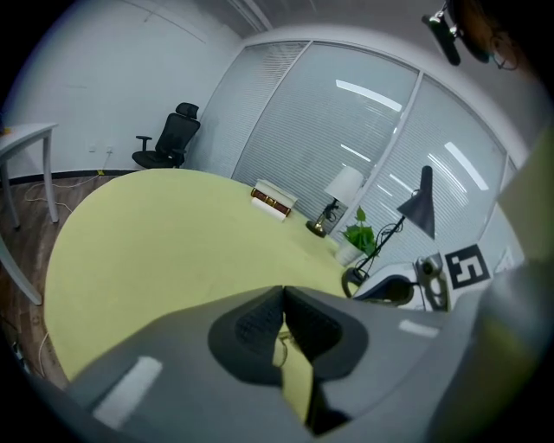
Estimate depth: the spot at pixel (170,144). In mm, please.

1272 mm

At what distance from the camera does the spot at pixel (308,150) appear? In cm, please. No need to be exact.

91 cm

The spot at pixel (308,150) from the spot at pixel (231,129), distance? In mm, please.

914 mm

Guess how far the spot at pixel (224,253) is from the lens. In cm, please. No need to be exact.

25 cm

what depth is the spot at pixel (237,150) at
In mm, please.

1187 mm

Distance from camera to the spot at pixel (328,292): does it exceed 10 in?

yes

